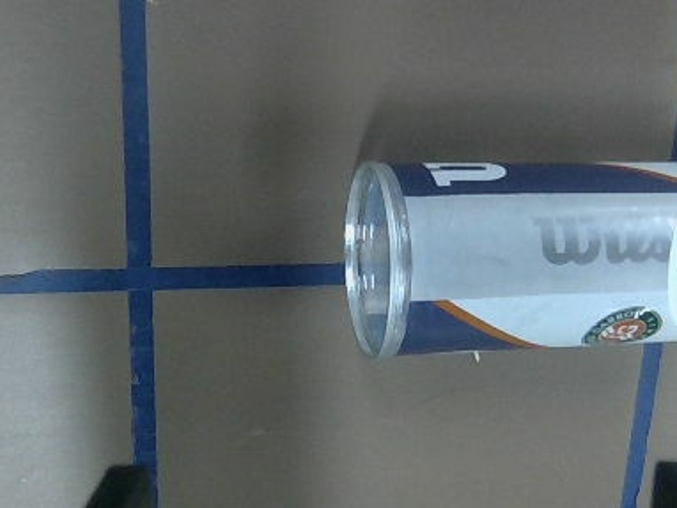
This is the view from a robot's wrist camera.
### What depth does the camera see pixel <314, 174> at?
It's 345 mm away.

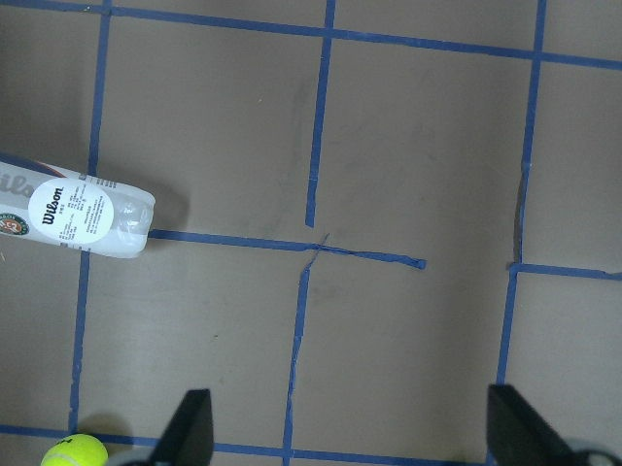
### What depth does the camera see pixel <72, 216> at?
It's 424 mm away.

